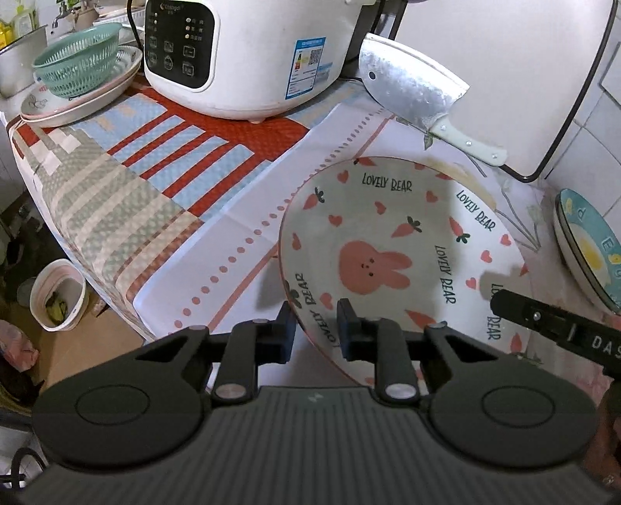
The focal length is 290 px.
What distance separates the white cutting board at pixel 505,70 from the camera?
268 millimeters
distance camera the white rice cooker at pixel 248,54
210 millimeters
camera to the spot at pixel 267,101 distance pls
261 millimeters
